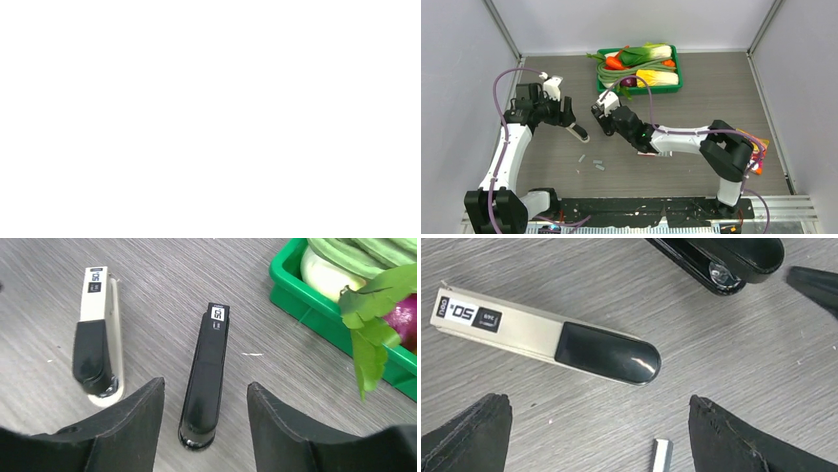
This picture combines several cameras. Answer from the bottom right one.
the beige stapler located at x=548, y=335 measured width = 3 cm
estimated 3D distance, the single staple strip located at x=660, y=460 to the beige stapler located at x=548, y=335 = 14 cm
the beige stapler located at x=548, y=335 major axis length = 14 cm
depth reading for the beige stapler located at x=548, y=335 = 25 cm
